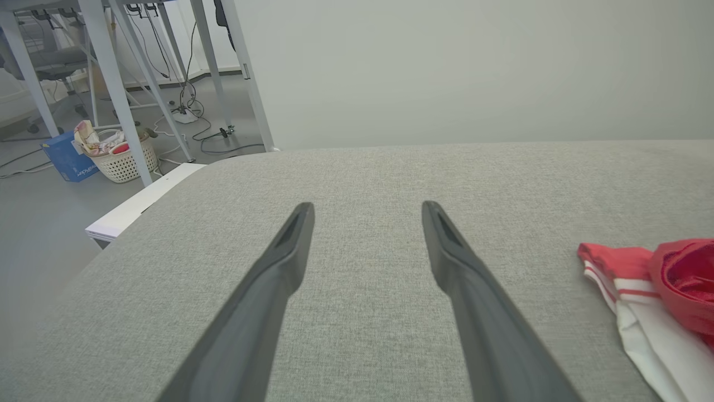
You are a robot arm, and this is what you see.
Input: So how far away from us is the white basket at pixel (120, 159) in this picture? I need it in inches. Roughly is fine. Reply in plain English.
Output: The camera sees the white basket at pixel (120, 159) at a depth of 46 in.
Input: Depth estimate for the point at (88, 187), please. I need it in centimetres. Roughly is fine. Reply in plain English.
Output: The camera is separated from the point at (88, 187) by 127 cm.
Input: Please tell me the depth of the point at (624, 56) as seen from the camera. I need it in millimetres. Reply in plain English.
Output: The point at (624, 56) appears at a camera distance of 493 mm.
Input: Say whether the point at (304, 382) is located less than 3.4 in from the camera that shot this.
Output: No
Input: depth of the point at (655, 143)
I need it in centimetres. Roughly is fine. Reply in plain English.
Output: Along the camera's viewing axis, the point at (655, 143) is 38 cm out.
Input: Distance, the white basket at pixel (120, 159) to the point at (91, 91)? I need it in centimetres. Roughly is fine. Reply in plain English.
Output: The distance from the white basket at pixel (120, 159) to the point at (91, 91) is 117 cm.
